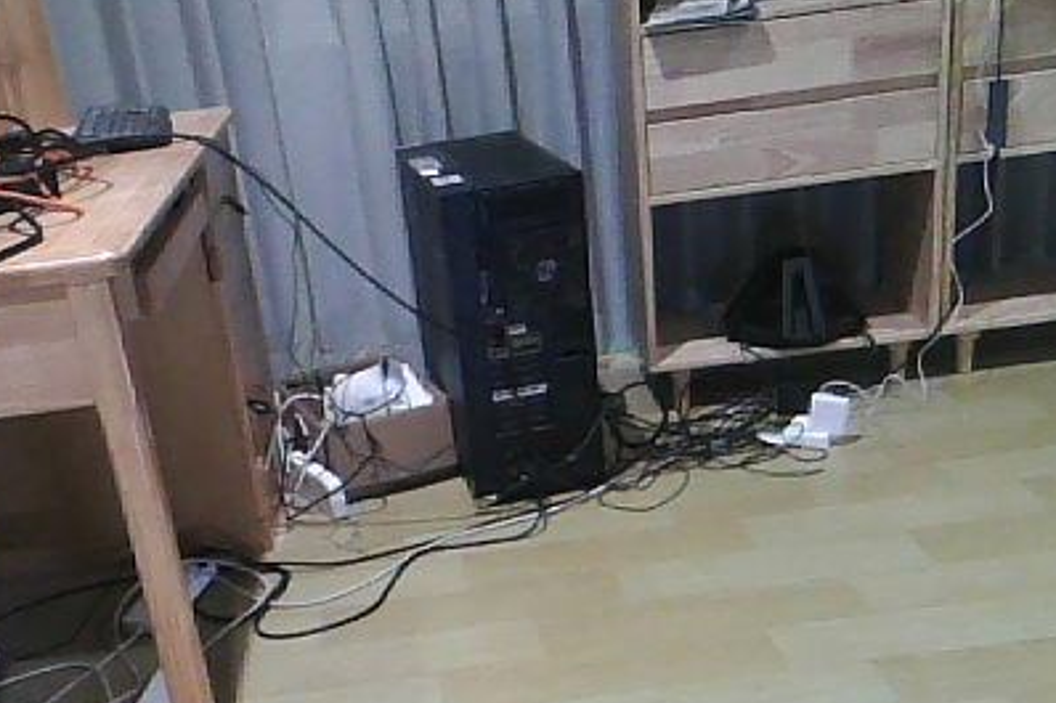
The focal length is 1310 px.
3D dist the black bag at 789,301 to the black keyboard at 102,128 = 1.392 metres.
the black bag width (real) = 0.235 metres.
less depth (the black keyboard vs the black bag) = The black keyboard.
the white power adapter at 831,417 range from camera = 2.528 metres.
